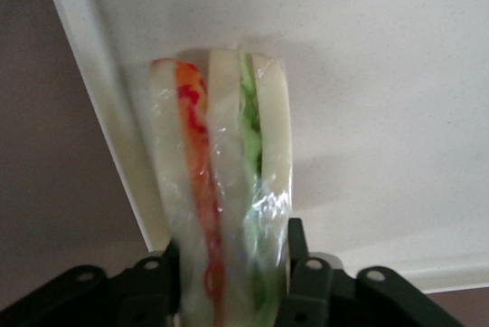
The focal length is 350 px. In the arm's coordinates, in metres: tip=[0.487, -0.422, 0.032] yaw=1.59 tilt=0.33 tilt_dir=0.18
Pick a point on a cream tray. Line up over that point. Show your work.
Cream tray: at (412, 81)
Where the gripper would land: (244, 190)
Gap right in the image ≈ 0.081 m
Gap up in the image ≈ 0.061 m
Image right, in the arm's axes = (cos(yaw), sin(yaw)) = (cos(1.59), sin(1.59)) = (-0.019, 1.000)
Image up, in the arm's axes = (-sin(yaw), cos(yaw)) = (-1.000, -0.019)
Move = gap right * image right + gap up * image up = 0.081 * (-0.019, 1.000) + 0.061 * (-1.000, -0.019) = (-0.063, 0.080) m
New position = tip + move = (0.487, -0.422) + (-0.063, 0.080) = (0.424, -0.342) m
Distance to move = sqrt((-0.063)^2 + 0.080^2) = 0.102 m
Lined up already (within 0.02 m)? 0.102 >= 0.02, so no
